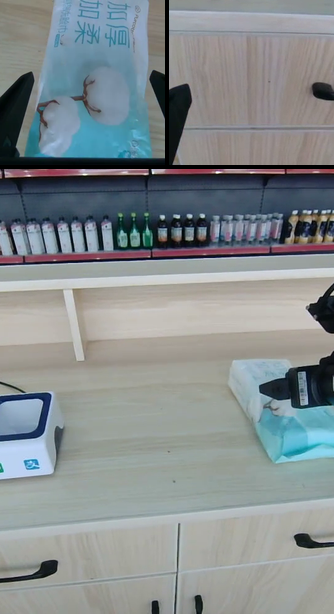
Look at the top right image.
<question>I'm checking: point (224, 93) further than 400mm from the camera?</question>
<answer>no</answer>
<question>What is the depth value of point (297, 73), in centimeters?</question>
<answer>It's 27.3cm away.</answer>
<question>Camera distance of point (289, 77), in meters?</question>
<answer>Depth: 0.277m.</answer>
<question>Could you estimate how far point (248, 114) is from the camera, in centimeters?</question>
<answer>Approximately 31.2cm.</answer>
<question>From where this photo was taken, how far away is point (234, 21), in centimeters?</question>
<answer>Roughly 24.1cm.</answer>
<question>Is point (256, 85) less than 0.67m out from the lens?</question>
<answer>yes</answer>
